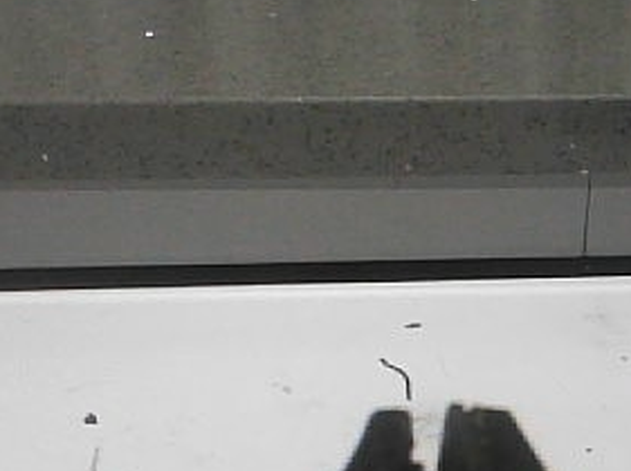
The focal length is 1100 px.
farther one between the spot at (385, 57) and the spot at (537, 337) ... The spot at (385, 57).
the spot at (263, 274) to the spot at (385, 57) dist ... 12.9cm.
deeper of the spot at (176, 411) and the spot at (398, 261) ... The spot at (398, 261).
the spot at (243, 102) depth estimate ... 51.7cm.
the spot at (549, 272) observed depth ... 55.4cm.
the spot at (263, 274) depth estimate ... 56.2cm.
